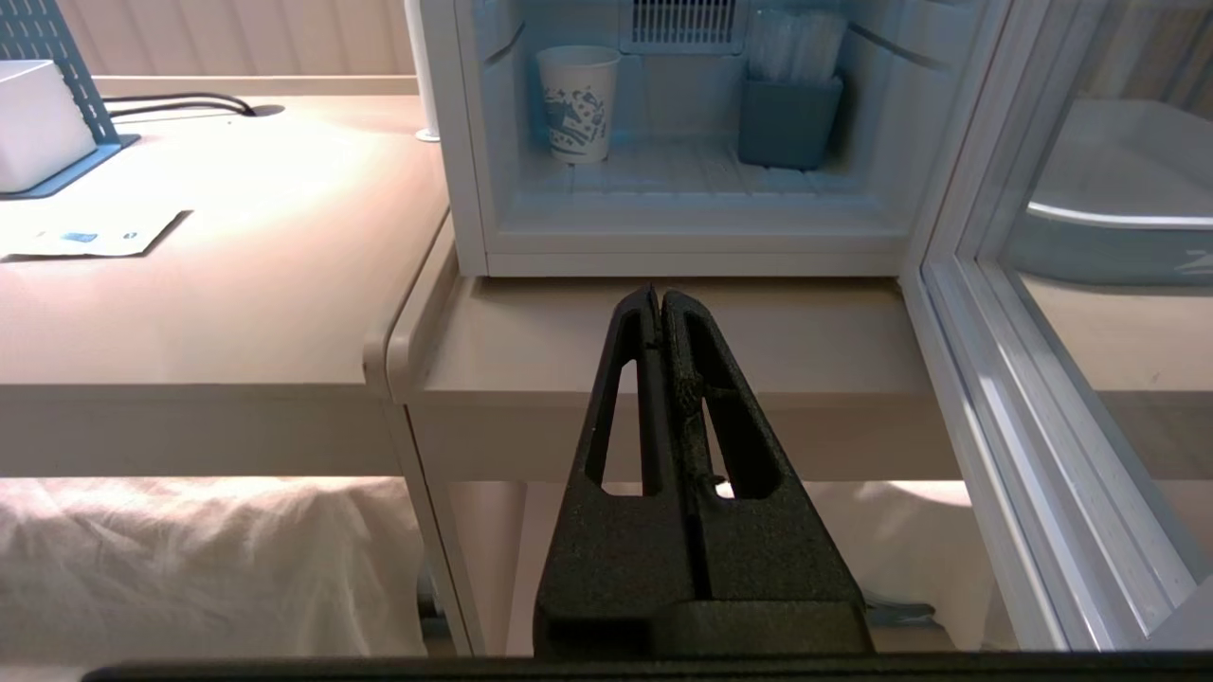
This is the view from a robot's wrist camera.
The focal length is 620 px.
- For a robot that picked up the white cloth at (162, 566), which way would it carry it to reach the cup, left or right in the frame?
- Right
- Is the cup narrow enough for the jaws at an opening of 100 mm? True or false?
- True
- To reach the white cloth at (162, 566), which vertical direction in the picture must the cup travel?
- Down
